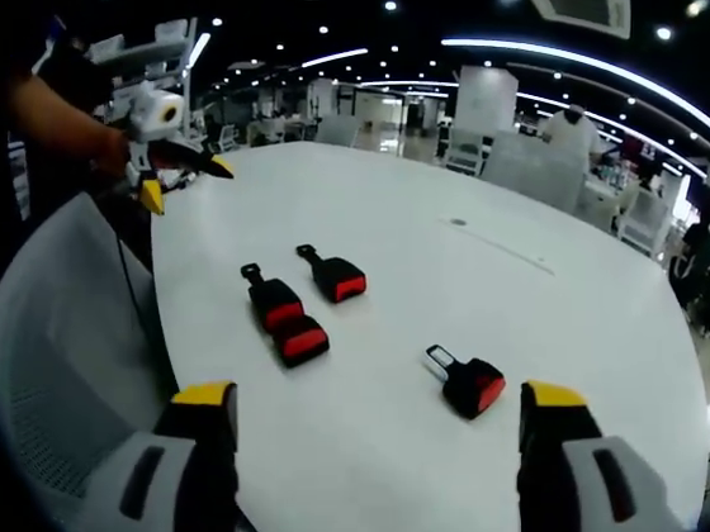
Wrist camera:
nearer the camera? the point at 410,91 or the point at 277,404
The point at 277,404 is closer to the camera.
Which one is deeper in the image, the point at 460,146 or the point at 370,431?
The point at 460,146, it's more distant.
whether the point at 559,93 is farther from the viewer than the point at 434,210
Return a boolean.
True
